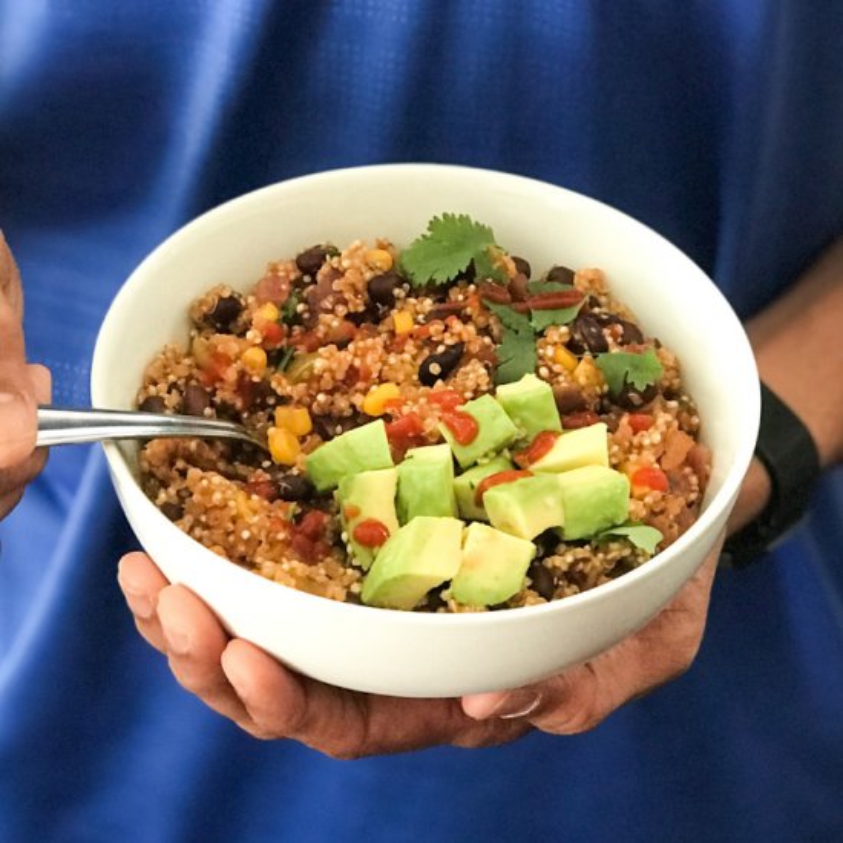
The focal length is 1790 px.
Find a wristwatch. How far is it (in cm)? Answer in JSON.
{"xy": [783, 478], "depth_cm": 55.6}
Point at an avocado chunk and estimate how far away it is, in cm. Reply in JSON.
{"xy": [367, 508], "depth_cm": 41.8}
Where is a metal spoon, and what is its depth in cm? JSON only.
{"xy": [131, 425], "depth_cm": 42.1}
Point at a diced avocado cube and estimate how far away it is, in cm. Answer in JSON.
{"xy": [414, 563], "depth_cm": 40.2}
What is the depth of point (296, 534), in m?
0.420
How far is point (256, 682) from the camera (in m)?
0.410
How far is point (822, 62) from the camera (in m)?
0.530
